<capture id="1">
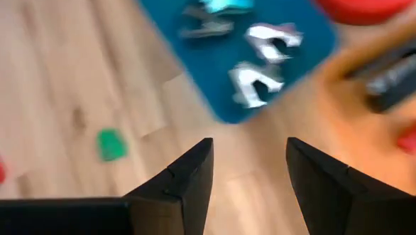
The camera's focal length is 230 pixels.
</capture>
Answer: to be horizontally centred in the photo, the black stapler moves left.
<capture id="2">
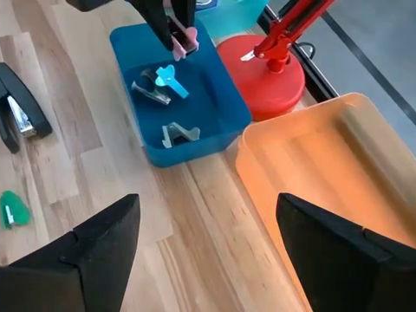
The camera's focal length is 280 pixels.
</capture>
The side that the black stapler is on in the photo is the left.
